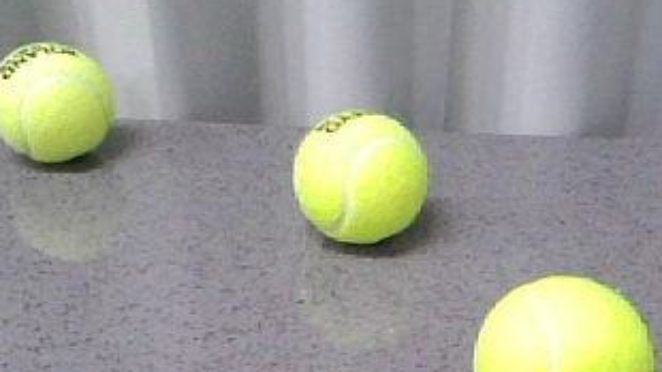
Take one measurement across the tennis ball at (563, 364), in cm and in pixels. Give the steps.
Actual size: about 6.5 cm
Edges: (475, 364), (654, 364)
Apparent size = 654 - 475 = 179 px
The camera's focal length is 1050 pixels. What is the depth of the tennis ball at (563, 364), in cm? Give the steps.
Distance from the camera = focal length * actual size / apparent size = 1050 * 6.5 / 179 = 38.1 cm
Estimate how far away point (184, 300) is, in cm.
49.6
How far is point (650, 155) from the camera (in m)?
0.645
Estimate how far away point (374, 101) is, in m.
0.674
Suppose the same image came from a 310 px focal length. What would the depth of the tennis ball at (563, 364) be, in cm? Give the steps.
Distance from the camera = focal length * actual size / apparent size = 310 * 6.5 / 179 = 11.3 cm
